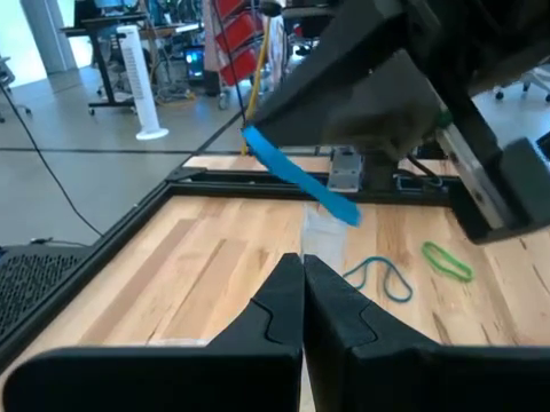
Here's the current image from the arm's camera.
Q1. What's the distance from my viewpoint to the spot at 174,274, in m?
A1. The spot at 174,274 sits about 0.481 metres away.

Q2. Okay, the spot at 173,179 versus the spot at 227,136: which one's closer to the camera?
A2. The spot at 173,179 is closer to the camera.

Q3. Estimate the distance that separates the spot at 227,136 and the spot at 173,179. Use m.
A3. 2.654 metres or so.

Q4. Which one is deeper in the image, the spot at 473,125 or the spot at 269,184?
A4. That's the spot at 269,184.

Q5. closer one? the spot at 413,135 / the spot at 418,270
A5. The spot at 413,135 is closer.

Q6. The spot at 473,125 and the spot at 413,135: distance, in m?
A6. Somewhere around 0.024 metres.

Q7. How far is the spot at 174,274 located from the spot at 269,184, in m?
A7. They're about 0.244 metres apart.

